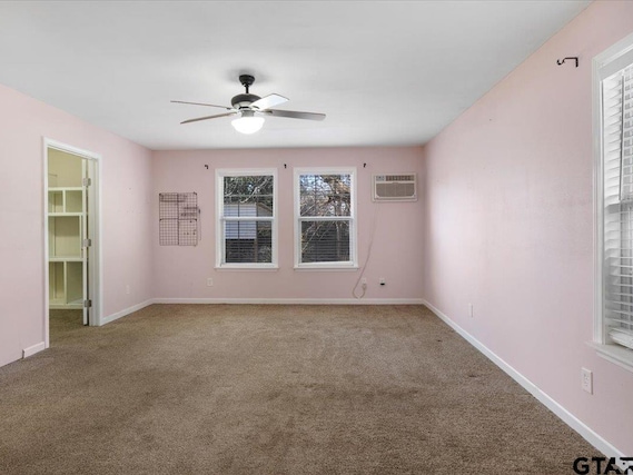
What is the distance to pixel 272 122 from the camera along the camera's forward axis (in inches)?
164

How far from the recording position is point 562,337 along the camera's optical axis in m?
2.22

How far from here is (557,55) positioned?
2.27 metres

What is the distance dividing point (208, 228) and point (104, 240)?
1.48 meters

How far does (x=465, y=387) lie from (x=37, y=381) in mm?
3244

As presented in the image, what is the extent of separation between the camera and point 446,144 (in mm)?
4411

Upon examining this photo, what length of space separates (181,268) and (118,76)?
3.26 metres

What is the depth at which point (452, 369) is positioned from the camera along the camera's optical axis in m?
2.94

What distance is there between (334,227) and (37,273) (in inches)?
146

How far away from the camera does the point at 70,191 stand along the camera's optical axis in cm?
525

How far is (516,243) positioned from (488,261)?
1.72ft

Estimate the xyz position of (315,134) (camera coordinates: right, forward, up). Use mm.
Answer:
(-17, 4645, 1349)

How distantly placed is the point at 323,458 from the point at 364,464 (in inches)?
8.1

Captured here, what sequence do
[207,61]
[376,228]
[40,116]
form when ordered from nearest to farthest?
[207,61] < [40,116] < [376,228]

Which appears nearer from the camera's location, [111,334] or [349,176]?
[111,334]

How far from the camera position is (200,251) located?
5521 millimetres

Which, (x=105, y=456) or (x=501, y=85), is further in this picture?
(x=501, y=85)

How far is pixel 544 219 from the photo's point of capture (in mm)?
2409

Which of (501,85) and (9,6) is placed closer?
(9,6)

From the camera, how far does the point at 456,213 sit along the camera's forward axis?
4.10 metres

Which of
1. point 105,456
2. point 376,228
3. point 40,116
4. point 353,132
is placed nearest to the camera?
point 105,456

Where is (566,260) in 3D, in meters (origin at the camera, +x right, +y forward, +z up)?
(1.51, 2.17, -0.14)

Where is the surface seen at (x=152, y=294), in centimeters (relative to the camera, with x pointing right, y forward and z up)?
(-257, 556, -89)
